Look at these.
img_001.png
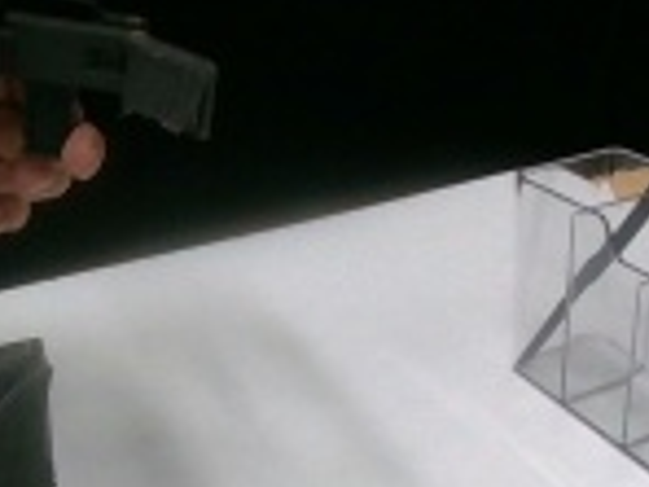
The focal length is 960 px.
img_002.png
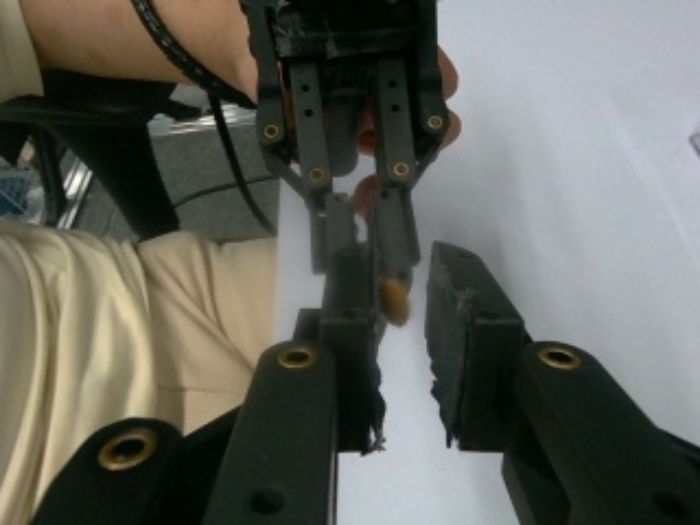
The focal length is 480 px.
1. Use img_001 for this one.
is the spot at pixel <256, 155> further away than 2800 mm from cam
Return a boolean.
False
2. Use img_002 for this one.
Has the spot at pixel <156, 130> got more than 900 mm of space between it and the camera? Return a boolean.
True
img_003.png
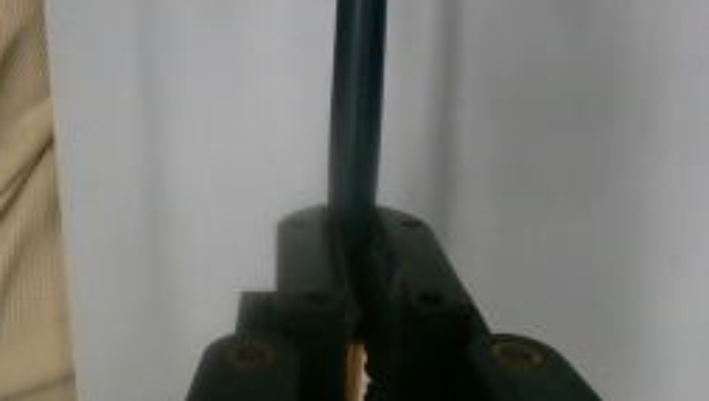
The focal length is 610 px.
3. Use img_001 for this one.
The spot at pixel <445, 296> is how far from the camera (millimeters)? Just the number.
546
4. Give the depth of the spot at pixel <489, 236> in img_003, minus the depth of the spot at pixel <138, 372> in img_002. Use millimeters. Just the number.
-89
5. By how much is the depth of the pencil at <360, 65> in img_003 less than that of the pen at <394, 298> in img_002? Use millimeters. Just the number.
49
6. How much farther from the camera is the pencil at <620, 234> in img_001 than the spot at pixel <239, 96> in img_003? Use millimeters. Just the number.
196
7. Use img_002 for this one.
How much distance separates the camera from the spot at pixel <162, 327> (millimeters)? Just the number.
355
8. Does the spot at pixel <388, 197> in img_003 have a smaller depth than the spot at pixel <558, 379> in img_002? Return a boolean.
False
